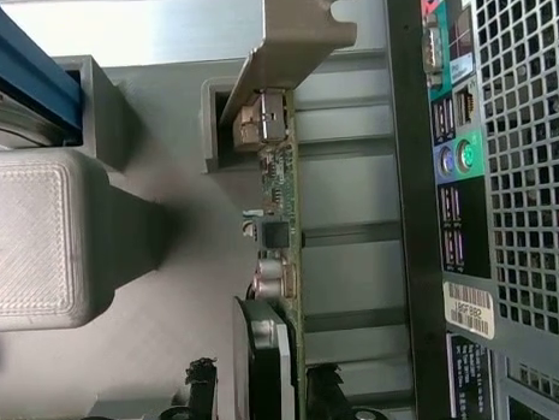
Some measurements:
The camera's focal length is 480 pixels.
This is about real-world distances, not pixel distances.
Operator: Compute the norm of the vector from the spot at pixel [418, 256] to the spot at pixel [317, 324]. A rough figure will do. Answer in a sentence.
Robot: distance from the spot at pixel [418, 256] to the spot at pixel [317, 324] is roughly 5 cm
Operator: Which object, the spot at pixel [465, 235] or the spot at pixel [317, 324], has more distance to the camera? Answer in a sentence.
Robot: Between the spot at pixel [317, 324] and the spot at pixel [465, 235], the one that lies farther from the camera is the spot at pixel [317, 324].
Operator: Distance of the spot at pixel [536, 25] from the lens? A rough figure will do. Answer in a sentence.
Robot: The spot at pixel [536, 25] appears at a camera distance of 15 cm.
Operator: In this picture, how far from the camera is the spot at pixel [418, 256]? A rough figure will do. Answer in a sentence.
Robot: The distance from the camera to the spot at pixel [418, 256] comes out to 21 cm.
